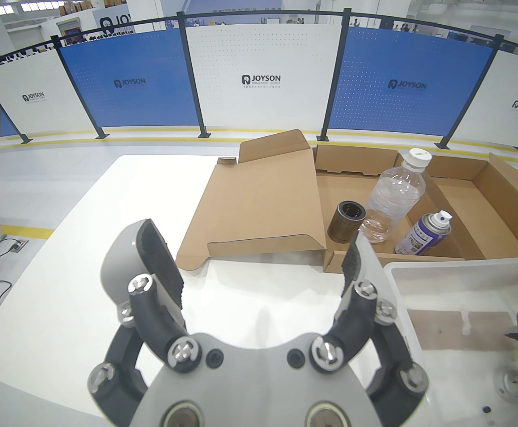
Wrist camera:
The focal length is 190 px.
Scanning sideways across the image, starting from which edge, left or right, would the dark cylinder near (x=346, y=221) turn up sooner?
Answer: right
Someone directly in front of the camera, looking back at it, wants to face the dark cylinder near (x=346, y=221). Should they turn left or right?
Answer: left
